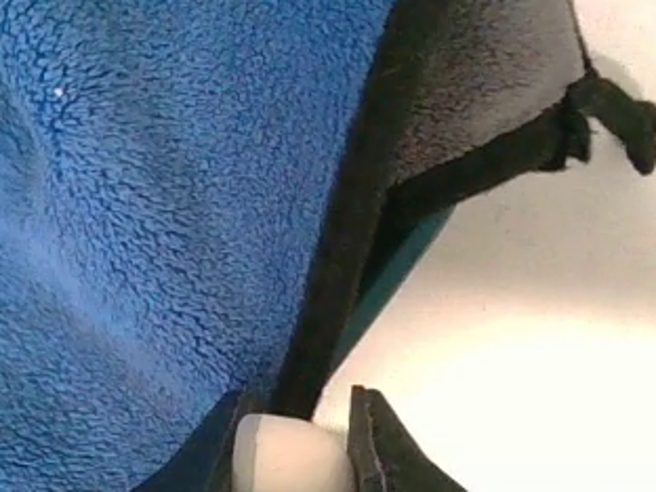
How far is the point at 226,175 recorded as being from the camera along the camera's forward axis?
142 millimetres

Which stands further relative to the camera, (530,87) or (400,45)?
(530,87)

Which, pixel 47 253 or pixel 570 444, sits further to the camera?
pixel 570 444

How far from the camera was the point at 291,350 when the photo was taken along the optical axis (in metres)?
0.147

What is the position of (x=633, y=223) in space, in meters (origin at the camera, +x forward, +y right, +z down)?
(0.241, 0.088, -0.006)

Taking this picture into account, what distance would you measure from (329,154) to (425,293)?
10.3 cm

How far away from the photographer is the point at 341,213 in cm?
14.3

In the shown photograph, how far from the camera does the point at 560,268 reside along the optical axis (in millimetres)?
240

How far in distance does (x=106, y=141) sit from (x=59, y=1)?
0.076 ft

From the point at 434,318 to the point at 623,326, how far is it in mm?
58

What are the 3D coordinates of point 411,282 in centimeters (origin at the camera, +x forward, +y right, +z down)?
(23.4, 2.3, 1.1)

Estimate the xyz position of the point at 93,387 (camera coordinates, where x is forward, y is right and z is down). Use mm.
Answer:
(150, -43, 26)

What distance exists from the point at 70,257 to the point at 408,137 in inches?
2.53

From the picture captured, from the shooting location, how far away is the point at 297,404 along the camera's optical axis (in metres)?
0.148

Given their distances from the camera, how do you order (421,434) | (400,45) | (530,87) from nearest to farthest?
(400,45) → (530,87) → (421,434)

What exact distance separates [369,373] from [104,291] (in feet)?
0.350

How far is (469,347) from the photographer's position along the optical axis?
0.239 m

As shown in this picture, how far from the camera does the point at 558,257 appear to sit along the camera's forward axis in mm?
239

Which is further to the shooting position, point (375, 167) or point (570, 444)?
point (570, 444)

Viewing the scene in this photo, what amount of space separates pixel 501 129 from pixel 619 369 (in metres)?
0.119

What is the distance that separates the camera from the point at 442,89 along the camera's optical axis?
15.1 centimetres

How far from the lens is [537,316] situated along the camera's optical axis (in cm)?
24.0

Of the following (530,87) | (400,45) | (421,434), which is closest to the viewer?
(400,45)
